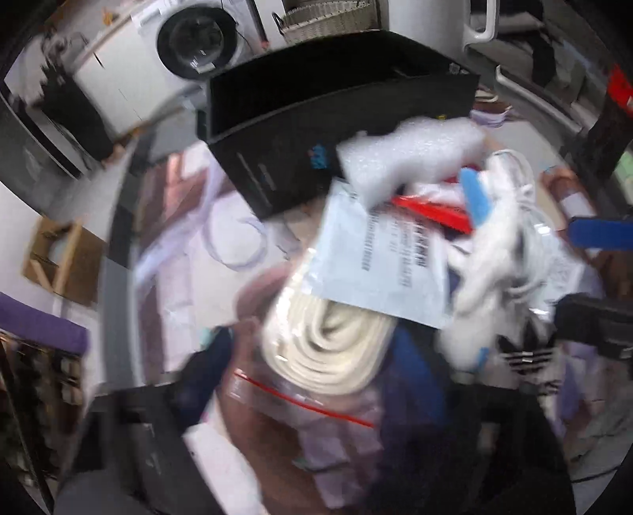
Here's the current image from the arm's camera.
The camera's distance to point x=454, y=250 comes out to 11 cm.
The camera's distance to point x=289, y=320 comes out to 12 cm.
The camera's distance to point x=258, y=87 comes out to 17 cm.
The camera's distance to point x=442, y=273 comes out to 11 cm.
The camera's distance to point x=350, y=195 comes out to 13 cm.
The camera's distance to point x=387, y=346 comes out to 12 cm.
The photo places point x=247, y=279 at a depth of 15 cm.
